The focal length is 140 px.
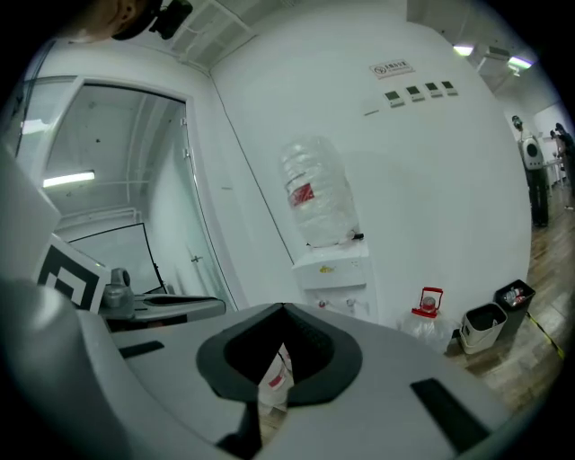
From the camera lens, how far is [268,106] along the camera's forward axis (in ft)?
2.251

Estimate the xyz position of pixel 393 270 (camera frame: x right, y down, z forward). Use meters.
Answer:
(0.562, 0.207, 0.596)

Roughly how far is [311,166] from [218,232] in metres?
0.655

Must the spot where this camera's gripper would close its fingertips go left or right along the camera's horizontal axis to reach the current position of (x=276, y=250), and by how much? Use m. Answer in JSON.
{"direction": "left", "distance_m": 0.066}

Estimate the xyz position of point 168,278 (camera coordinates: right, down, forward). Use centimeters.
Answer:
(-273.6, 108.7, 244.0)

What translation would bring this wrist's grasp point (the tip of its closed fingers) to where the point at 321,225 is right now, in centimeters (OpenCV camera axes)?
(13.0, -7.4, 37.9)

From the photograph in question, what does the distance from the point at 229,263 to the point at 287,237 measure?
1.308 feet

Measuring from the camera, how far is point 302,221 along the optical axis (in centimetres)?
52.8

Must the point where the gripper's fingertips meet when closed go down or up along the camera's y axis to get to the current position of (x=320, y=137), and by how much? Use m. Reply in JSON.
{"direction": "up", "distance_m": 0.412}

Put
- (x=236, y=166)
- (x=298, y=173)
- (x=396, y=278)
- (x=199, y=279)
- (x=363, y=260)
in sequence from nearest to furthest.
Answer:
1. (x=363, y=260)
2. (x=298, y=173)
3. (x=396, y=278)
4. (x=236, y=166)
5. (x=199, y=279)

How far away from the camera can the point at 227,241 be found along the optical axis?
82.3cm

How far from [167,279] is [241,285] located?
3166 mm

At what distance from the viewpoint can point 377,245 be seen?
616 millimetres

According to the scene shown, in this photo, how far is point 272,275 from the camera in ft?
3.052

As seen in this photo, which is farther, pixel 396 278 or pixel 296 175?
pixel 396 278

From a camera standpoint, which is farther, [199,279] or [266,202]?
[199,279]

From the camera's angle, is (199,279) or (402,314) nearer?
(402,314)

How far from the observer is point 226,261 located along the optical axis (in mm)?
787

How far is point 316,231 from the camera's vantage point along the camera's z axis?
50.5cm

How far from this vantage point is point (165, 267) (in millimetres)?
2303

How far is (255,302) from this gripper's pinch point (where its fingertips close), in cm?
90.2

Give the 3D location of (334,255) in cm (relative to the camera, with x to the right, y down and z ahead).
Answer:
(16.9, 8.6, 46.9)

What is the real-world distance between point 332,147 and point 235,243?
77.0 cm

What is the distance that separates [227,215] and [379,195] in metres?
0.896

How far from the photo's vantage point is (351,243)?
1.688 ft

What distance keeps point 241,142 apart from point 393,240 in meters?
1.110

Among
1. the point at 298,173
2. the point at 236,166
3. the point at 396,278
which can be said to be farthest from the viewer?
the point at 236,166
